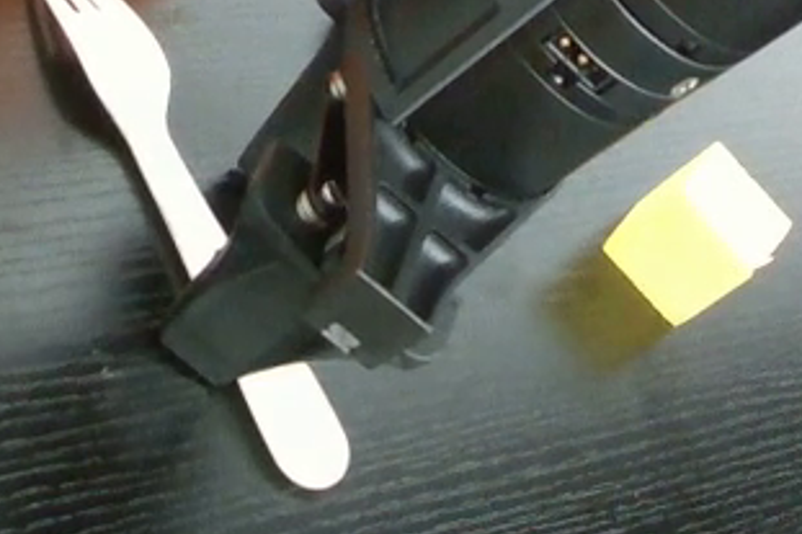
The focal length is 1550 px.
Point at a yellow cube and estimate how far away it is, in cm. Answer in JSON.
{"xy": [705, 230], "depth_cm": 47.9}
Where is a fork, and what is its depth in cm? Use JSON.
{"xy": [122, 58], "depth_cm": 43.2}
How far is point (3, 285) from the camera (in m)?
0.378
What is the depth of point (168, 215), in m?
0.412
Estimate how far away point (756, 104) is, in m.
0.593
